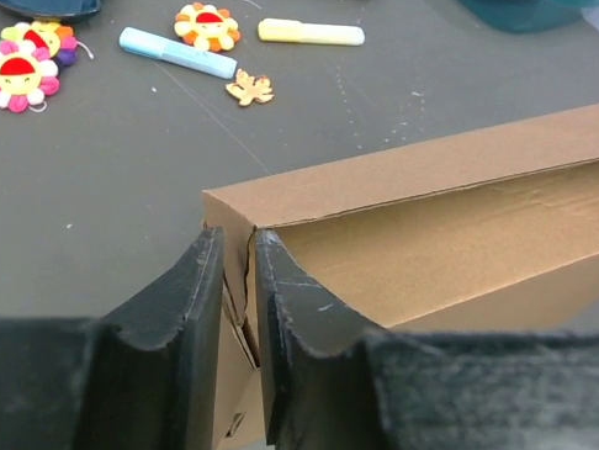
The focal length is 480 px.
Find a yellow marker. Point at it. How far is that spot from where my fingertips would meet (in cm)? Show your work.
Where the fingertips would meet: pixel (237, 238), depth ~ 14.9 cm
Yellow marker: pixel (273, 30), depth ~ 51.4 cm
Ahead = object depth - fingertip depth = 51.4 - 14.9 = 36.5 cm
Right of the fingertips ~ 4.0 cm
Down from the fingertips ~ -17.5 cm
Straight-line distance = sqrt(ahead**2 + right**2 + down**2) = sqrt(36.5**2 + 4.0**2 + (-17.5)**2) = 40.7 cm
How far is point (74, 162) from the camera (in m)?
0.404
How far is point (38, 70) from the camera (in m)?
0.430
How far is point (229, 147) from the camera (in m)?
0.434
